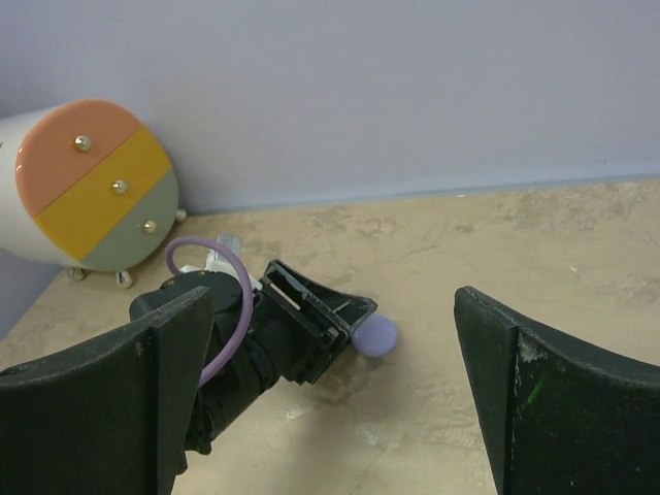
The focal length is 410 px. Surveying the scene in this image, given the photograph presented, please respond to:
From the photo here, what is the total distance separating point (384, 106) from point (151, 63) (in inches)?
13.33

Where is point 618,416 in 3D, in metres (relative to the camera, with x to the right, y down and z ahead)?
(0.044, 0.026, 0.063)

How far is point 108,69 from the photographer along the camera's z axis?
1.952ft

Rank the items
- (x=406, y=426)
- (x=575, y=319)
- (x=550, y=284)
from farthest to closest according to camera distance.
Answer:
(x=550, y=284) > (x=575, y=319) > (x=406, y=426)

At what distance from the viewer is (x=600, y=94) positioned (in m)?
0.471

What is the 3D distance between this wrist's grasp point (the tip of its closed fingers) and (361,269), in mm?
382

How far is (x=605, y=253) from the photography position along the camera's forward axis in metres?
0.445

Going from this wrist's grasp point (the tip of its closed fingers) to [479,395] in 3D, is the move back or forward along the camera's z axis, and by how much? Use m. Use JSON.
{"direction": "back", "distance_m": 0.024}

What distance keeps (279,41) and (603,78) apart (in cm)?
38.8

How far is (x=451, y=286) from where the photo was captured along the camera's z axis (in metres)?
0.472

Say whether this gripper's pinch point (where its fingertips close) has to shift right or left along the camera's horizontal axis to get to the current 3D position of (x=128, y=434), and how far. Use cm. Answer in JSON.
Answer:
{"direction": "left", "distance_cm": 4.5}

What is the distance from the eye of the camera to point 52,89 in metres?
0.644

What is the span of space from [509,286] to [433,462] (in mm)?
208

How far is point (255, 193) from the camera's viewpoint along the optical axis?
0.707 meters

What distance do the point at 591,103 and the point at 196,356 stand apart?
1.765 feet

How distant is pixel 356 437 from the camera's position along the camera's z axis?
1.250 feet

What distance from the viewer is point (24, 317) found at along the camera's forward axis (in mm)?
664

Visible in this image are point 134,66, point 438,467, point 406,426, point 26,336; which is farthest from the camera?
point 26,336

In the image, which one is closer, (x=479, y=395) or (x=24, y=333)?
(x=479, y=395)

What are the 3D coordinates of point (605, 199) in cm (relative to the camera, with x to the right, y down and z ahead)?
(33.5, -6.7, 49.9)

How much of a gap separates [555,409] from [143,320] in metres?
0.102

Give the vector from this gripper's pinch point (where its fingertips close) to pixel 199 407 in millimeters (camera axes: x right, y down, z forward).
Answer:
(-92, 90, 124)

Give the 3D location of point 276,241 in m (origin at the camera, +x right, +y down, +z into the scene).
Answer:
(-0.091, -0.017, 0.620)

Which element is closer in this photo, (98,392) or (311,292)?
(98,392)

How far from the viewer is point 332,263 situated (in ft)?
1.813

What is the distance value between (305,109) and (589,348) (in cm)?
54.1

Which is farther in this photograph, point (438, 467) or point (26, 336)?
point (26, 336)
